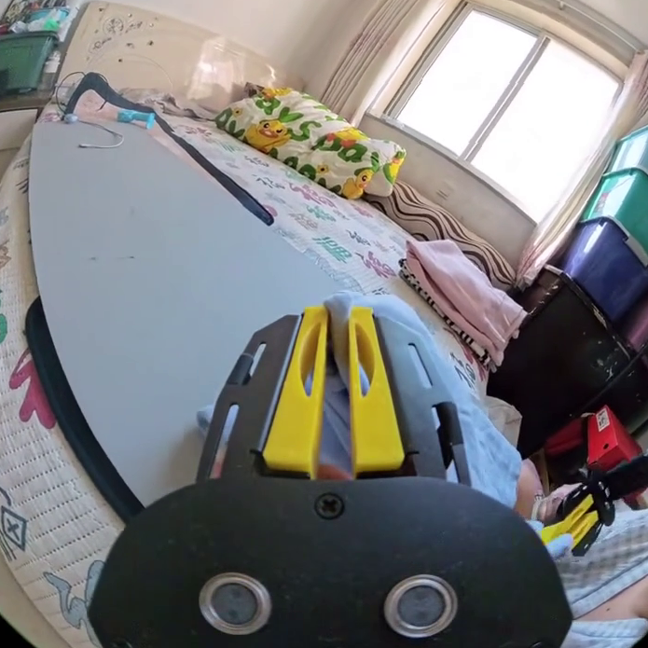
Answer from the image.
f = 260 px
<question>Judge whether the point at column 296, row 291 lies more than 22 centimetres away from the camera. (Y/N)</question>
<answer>Y</answer>
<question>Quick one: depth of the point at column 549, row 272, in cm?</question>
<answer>116.0 centimetres or so.</answer>
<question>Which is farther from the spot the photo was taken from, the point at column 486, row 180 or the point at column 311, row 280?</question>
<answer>The point at column 486, row 180 lies farther out.</answer>
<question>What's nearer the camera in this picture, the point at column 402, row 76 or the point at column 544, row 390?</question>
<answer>Pretty sure it's the point at column 544, row 390.</answer>
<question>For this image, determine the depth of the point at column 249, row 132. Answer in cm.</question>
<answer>The point at column 249, row 132 sits about 132.1 centimetres away.</answer>
